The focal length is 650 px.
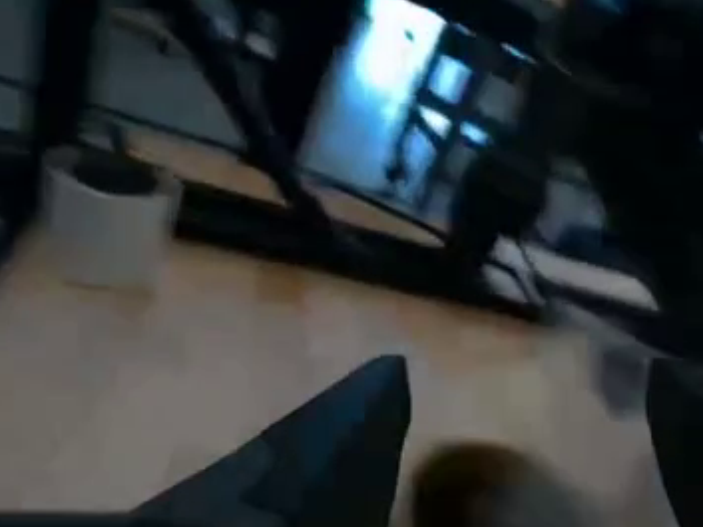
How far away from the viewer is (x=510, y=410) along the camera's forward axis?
1.737 feet

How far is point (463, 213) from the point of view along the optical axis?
59.6 centimetres

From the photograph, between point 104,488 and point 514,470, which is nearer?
point 514,470

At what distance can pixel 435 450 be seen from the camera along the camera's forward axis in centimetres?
26.1

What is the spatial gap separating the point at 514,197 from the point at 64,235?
35.6 centimetres

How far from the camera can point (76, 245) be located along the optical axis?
488 millimetres

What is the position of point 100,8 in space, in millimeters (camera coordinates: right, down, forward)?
(-181, -187, 512)

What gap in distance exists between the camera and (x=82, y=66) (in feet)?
1.712

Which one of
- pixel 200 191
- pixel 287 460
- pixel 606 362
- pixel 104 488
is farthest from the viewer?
pixel 200 191

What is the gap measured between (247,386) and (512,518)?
23.5 cm

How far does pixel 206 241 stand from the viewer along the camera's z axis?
613 mm

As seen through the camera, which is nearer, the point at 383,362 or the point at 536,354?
the point at 383,362

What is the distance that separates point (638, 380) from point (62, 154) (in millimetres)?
442

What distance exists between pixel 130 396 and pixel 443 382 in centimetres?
24.0

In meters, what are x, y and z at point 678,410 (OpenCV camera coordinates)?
(0.045, 0.021, 0.084)

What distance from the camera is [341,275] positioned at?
0.636 m

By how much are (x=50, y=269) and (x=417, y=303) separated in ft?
1.012

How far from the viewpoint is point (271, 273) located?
23.86 inches

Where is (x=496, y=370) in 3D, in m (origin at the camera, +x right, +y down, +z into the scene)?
(0.133, 0.098, 0.575)

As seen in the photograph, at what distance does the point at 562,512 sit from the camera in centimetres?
26.5

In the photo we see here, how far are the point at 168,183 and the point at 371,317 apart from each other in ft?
0.666

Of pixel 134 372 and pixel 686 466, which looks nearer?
pixel 686 466

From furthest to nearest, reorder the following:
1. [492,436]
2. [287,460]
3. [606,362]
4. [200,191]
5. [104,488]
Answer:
[200,191], [492,436], [104,488], [606,362], [287,460]
